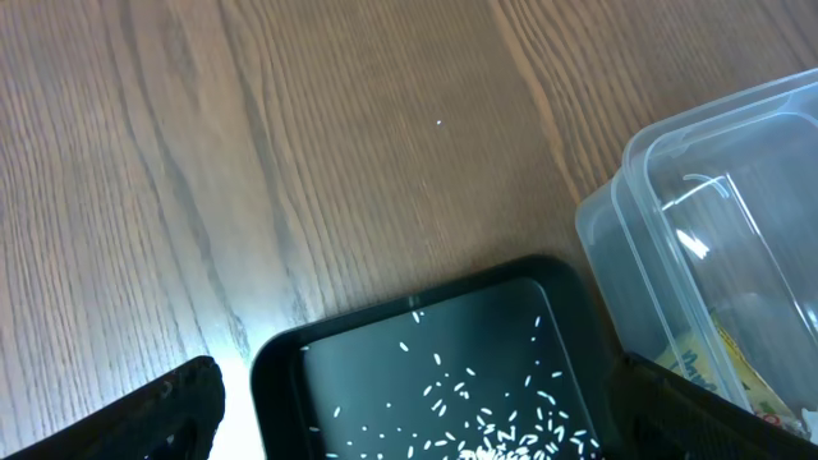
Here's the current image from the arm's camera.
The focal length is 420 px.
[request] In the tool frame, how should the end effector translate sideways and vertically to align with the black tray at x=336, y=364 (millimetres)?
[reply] Move 46 mm left and 115 mm down.
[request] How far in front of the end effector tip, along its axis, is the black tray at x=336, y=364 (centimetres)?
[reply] Around 12.4 cm forward.
